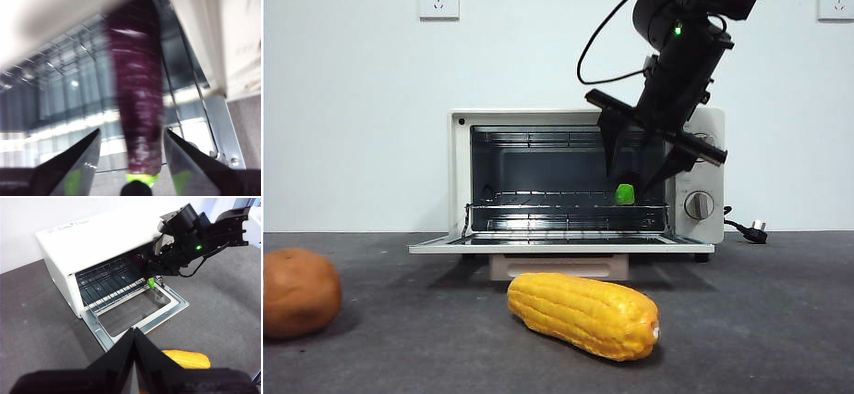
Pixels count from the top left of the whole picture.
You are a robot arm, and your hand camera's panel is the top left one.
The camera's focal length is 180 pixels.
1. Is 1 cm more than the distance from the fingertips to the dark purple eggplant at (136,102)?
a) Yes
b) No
b) No
